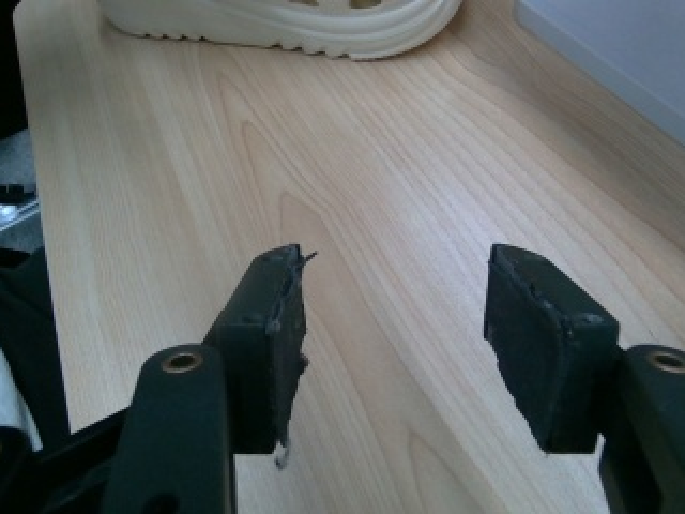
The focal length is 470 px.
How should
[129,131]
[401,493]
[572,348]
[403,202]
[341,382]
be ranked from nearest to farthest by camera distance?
[572,348], [401,493], [341,382], [403,202], [129,131]

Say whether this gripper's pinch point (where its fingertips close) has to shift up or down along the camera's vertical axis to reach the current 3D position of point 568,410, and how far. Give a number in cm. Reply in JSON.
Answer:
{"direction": "down", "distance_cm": 1.7}

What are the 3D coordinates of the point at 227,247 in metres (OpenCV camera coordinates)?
(-0.055, -0.005, 0.226)

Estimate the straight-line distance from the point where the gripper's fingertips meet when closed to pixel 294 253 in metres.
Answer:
0.027

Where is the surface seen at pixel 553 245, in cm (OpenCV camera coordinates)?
(8.7, -0.5, 18.8)

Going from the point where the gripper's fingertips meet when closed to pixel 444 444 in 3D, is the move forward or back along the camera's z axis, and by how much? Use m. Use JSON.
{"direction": "forward", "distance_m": 0.052}

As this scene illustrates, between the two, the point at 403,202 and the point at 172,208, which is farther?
the point at 172,208

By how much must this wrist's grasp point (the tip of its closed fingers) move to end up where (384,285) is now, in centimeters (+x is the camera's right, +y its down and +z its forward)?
(0.5, 0.4, 8.6)

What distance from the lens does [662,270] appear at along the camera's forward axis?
174 mm

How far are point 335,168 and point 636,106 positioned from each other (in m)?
0.143

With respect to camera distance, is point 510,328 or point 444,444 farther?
point 444,444

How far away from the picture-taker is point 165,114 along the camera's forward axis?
0.282m

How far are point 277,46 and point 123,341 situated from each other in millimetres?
194

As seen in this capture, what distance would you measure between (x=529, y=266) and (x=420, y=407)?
3.84 inches

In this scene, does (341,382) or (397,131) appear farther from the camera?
(397,131)

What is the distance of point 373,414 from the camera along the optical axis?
0.175 metres

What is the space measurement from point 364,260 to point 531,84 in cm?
12.5

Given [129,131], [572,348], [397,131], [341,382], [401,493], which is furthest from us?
[129,131]

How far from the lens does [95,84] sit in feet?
1.026

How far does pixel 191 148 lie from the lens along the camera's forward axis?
0.263m

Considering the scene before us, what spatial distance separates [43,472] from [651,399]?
0.081 meters

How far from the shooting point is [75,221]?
25.8cm

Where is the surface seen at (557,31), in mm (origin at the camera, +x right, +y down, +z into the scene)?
(108, -114, 229)

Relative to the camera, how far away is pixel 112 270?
0.236 m

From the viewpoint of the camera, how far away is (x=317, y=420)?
0.586ft

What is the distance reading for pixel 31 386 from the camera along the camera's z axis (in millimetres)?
226

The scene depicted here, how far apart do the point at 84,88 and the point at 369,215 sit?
0.748 feet
